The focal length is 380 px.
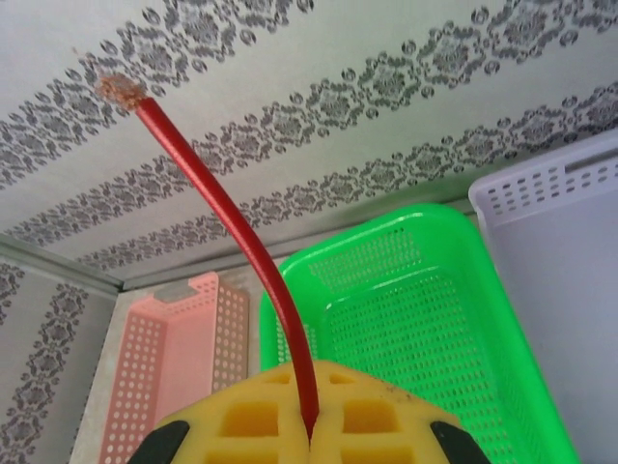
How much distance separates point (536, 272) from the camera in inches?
16.02

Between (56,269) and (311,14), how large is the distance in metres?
0.744

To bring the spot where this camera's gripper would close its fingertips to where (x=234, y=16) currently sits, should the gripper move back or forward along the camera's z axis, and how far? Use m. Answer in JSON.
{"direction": "forward", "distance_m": 0.223}

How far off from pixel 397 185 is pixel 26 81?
0.436 metres

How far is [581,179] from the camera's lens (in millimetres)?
392

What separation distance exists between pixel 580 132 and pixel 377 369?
0.348 meters

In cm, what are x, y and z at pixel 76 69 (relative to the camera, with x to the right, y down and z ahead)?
(-22.9, -16.5, 37.1)

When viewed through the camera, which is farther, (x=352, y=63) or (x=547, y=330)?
(x=547, y=330)

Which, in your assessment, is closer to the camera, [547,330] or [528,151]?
[547,330]

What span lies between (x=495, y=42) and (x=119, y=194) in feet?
1.694

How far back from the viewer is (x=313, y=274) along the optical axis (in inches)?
19.05

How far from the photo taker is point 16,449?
2.213 ft

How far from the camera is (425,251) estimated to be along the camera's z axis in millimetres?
448

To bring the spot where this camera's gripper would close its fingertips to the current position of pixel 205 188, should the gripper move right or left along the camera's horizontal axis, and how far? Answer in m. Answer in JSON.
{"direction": "left", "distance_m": 0.017}

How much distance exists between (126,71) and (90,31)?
0.043 metres

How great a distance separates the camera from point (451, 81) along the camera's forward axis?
36.0 centimetres

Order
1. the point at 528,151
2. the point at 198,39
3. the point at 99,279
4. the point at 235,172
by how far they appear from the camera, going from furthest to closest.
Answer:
the point at 99,279 > the point at 235,172 > the point at 528,151 > the point at 198,39

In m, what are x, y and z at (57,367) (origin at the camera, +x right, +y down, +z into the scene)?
(-0.506, 0.264, 0.755)

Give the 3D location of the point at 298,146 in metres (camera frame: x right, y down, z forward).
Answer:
(-0.012, -0.106, 0.452)

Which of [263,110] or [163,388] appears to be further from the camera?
[163,388]

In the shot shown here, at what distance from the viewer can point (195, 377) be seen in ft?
1.975

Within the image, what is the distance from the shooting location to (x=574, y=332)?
1.206 feet

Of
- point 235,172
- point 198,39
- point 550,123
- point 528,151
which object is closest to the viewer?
point 198,39

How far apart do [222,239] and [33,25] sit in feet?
1.309

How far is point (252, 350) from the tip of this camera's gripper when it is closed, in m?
0.503

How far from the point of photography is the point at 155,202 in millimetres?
578

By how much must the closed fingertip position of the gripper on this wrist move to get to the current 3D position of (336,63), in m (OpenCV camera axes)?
(0.025, -0.195, 0.257)
